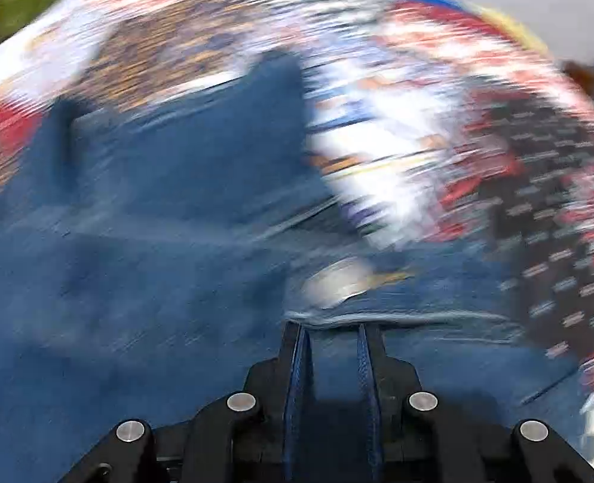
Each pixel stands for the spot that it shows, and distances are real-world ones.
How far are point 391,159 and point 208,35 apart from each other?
0.25 m

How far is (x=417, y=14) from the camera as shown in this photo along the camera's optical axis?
0.35 metres

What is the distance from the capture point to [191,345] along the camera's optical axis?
122 millimetres

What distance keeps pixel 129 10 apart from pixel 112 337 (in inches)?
16.82

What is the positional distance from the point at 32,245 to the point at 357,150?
17.2cm

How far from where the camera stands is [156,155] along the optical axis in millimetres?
158

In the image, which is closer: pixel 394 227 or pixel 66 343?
pixel 66 343

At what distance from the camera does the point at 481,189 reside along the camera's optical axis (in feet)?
0.62

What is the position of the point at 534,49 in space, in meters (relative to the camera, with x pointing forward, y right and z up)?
(0.360, 0.306, 0.254)

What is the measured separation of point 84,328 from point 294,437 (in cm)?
10.1

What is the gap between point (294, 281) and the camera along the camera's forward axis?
0.13 metres

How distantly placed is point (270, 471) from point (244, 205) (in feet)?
0.33

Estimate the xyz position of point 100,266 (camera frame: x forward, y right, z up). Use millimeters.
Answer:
(139, -83, -10)

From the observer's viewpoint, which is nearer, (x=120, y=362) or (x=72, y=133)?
(x=120, y=362)

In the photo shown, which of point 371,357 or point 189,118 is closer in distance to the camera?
point 371,357

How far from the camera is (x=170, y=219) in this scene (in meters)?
0.15

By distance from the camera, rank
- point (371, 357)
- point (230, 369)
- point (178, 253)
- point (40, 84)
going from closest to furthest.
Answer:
point (371, 357) < point (230, 369) < point (178, 253) < point (40, 84)

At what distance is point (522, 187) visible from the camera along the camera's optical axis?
0.19 metres

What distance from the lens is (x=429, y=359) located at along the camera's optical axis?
11.2 centimetres

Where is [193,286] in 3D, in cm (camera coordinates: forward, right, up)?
(13.2, -3.8, -1.6)

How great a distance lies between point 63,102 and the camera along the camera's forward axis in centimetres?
18.1

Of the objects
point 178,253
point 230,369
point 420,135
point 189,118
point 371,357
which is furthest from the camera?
point 420,135

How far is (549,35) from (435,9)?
93.9cm
